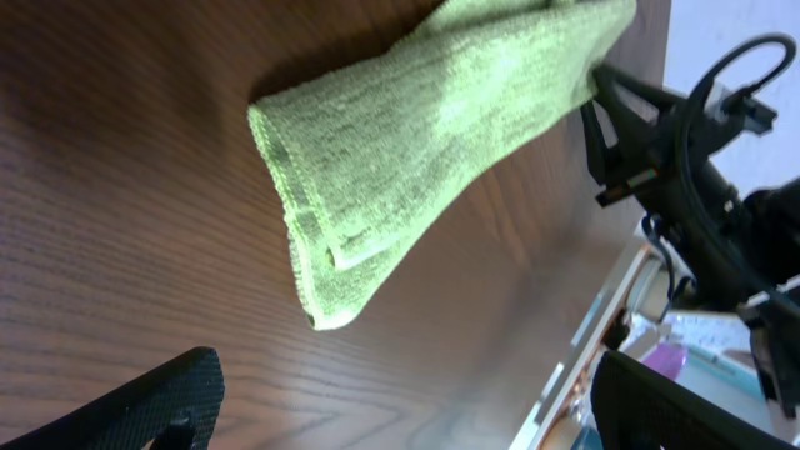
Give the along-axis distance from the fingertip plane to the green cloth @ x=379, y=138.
Around 9.2 centimeters.
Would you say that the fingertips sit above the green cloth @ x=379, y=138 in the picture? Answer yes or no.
No.
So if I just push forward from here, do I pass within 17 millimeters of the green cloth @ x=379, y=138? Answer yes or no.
No.
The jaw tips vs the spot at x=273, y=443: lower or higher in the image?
Higher.
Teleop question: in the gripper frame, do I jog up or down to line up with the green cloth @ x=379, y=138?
Up.
